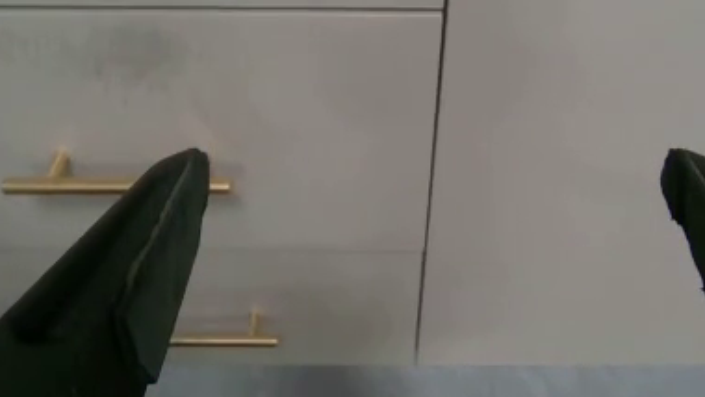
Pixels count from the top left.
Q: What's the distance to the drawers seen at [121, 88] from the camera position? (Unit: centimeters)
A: 37.7
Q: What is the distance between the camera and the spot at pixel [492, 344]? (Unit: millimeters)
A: 652
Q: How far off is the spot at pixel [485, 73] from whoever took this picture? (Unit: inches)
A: 14.3
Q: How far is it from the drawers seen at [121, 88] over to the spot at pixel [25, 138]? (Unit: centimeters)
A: 9.1
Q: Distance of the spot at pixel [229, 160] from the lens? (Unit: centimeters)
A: 42.9
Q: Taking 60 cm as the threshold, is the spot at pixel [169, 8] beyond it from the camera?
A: No.
